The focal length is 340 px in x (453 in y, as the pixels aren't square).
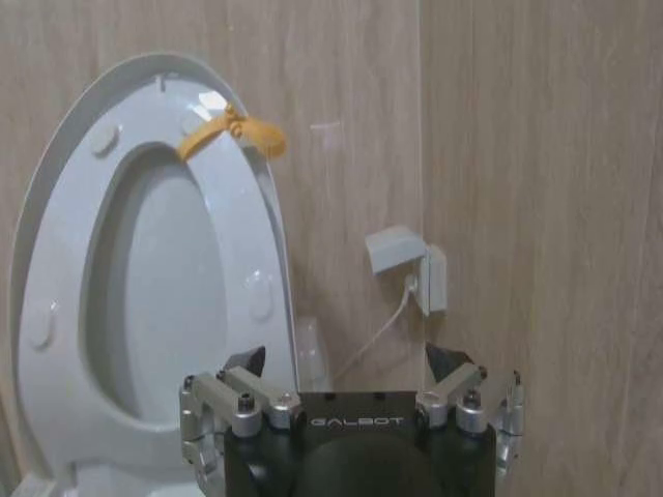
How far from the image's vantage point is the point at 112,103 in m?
0.501

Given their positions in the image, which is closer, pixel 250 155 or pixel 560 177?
pixel 560 177

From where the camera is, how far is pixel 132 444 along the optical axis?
1.444ft

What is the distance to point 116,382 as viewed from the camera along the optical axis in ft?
1.634

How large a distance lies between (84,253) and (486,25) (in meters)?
0.644

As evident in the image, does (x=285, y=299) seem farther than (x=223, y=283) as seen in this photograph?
No

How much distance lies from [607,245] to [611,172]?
53mm

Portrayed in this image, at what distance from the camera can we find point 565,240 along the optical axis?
37.8 centimetres

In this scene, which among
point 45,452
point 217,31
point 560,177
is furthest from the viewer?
point 217,31

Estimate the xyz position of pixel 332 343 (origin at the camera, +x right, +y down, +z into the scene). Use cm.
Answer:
(-0.6, 16.1, 81.7)

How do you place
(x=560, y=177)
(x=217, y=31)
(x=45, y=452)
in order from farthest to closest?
(x=217, y=31)
(x=45, y=452)
(x=560, y=177)

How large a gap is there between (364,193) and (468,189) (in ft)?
0.814

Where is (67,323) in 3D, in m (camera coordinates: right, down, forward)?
(-0.355, 0.069, 0.443)

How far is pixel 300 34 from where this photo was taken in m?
0.739

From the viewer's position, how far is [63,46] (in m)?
0.705

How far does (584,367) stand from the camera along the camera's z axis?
0.357 meters

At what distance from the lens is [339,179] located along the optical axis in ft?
2.548

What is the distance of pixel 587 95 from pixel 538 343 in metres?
0.229

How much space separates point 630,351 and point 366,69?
2.041 ft

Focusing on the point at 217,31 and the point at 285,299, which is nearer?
the point at 285,299

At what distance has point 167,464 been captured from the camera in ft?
1.461

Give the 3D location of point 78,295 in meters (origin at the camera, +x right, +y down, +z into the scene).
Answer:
(-0.346, 0.041, 0.450)

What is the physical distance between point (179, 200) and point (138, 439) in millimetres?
257
